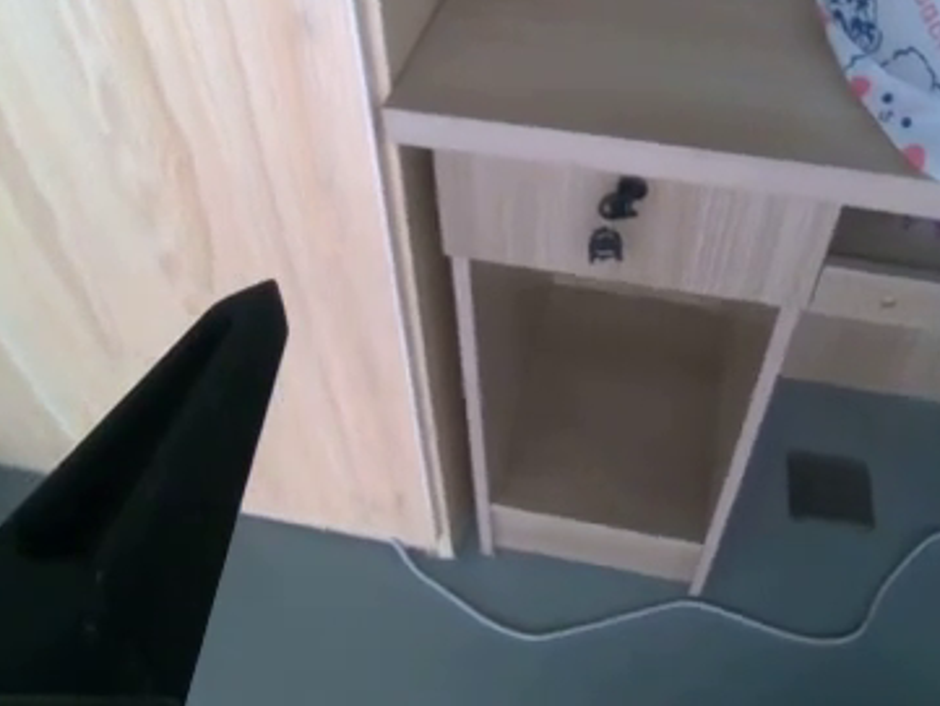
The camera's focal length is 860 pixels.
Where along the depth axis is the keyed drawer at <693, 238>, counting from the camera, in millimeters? 622 mm.
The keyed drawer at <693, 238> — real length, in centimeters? 27.7 cm.
